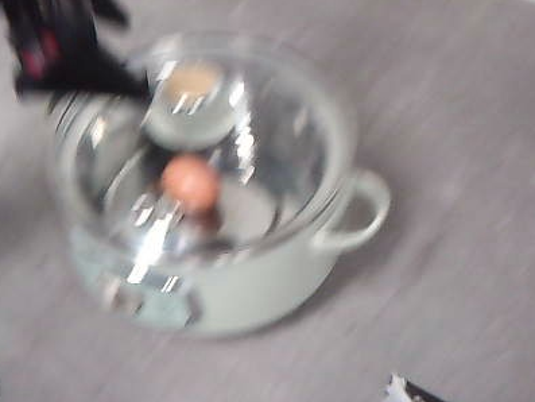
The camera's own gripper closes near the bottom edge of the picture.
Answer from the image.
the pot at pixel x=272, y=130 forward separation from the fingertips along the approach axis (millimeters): 440
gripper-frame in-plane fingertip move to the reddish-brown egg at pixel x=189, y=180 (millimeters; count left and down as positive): [4, 41]
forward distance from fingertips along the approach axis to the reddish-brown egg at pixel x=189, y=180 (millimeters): 399
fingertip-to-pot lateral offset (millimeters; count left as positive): -71
